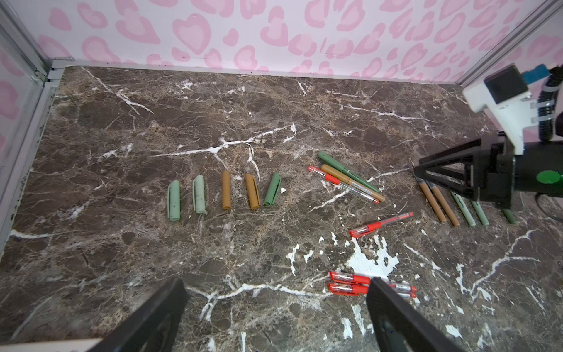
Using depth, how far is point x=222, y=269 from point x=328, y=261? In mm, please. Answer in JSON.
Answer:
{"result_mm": 165}
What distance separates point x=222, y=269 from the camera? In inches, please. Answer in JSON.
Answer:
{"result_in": 11.0}
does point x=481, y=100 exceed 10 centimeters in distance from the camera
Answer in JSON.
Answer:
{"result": true}
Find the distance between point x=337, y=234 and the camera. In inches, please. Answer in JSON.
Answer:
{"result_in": 13.4}
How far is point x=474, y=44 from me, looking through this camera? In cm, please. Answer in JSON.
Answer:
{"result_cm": 59.2}
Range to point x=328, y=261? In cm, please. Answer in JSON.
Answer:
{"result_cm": 31.7}
